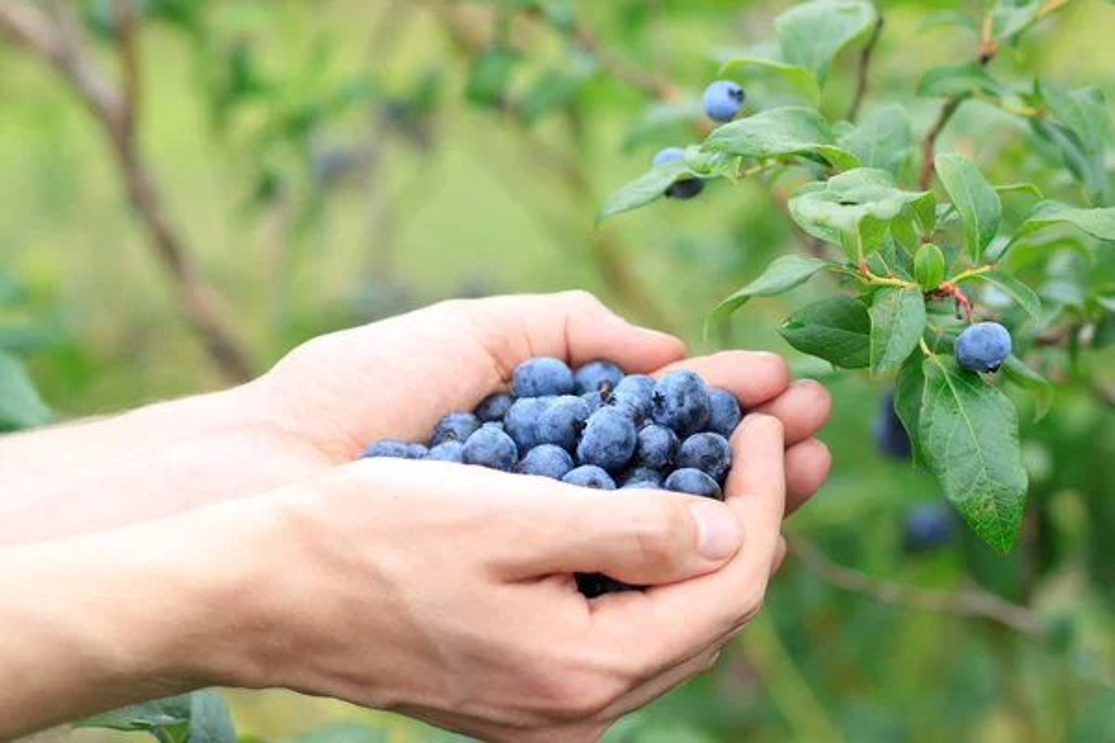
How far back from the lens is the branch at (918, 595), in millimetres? 684 mm
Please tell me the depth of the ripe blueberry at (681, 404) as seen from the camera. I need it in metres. 0.450 m
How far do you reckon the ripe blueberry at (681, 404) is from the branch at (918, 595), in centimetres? 26.9 cm
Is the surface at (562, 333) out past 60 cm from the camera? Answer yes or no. no
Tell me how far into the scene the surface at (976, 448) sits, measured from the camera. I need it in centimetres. 39.2 cm
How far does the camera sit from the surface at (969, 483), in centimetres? 39.0 cm
